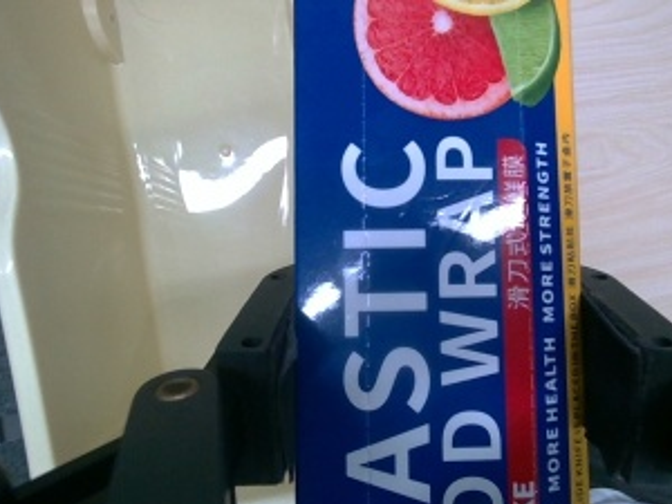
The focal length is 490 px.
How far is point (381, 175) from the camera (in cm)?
8.6
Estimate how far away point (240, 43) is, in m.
0.364
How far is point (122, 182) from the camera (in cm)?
33.9
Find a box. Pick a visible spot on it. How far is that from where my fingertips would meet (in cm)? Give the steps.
Where the fingertips would meet: at (427, 301), depth ≈ 11.4 cm
Box: at (442, 442), depth ≈ 8.3 cm
Forward = object depth - fingertip depth = 8.3 - 11.4 = -3.1 cm
Right of the fingertips ≈ 0.0 cm
Down from the fingertips ≈ 2.2 cm
Straight-line distance = √(forward² + right² + down²) = √((-3.1)² + 0.0² + 2.2²) = 3.8 cm
